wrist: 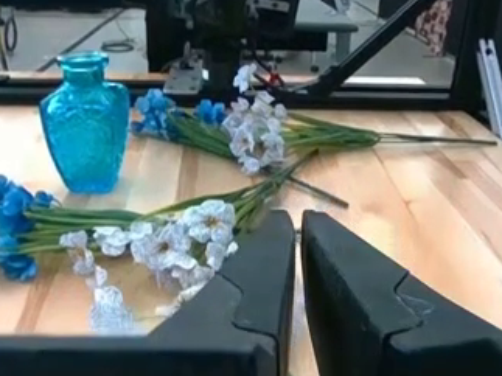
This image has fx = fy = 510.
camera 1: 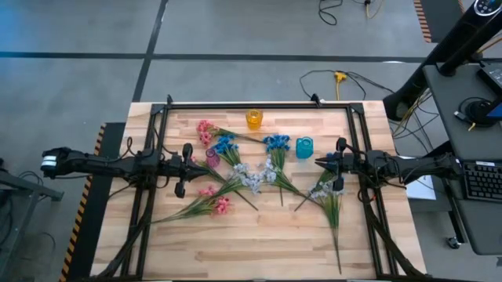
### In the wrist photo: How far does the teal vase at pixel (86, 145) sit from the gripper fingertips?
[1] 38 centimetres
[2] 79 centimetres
1

